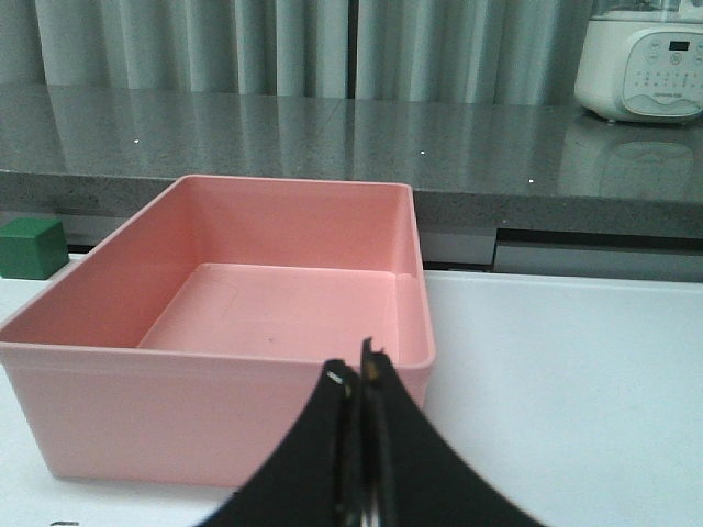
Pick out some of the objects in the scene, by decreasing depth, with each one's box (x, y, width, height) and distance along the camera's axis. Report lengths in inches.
1. gray curtain: [0, 0, 591, 104], 45.1 in
2. green block: [0, 217, 68, 63], 21.7 in
3. pink plastic bin: [0, 176, 434, 310], 18.0 in

